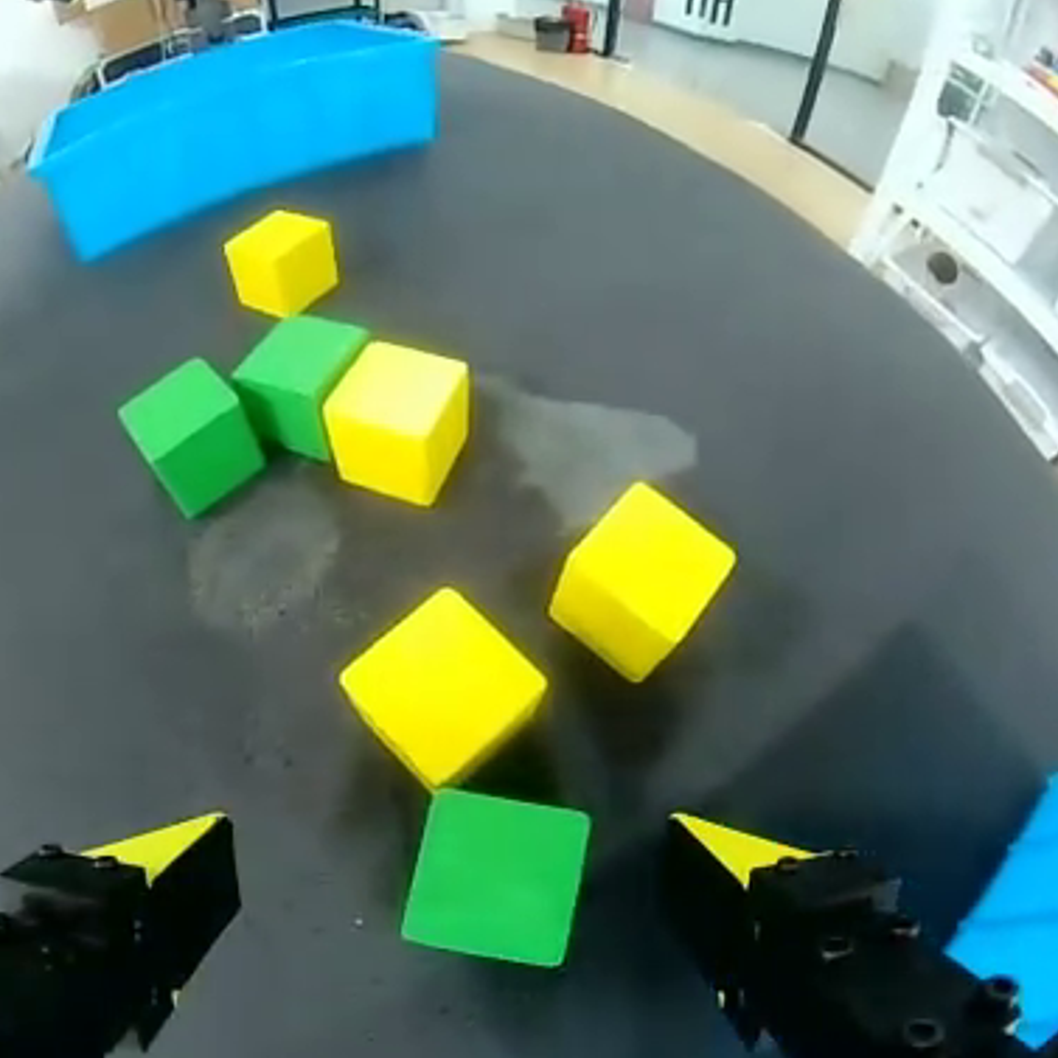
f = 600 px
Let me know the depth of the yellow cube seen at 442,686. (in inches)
Maybe 4.4 inches.
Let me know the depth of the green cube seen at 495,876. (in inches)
Maybe 3.8 inches.
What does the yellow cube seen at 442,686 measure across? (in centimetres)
I'd say 3.1 centimetres.
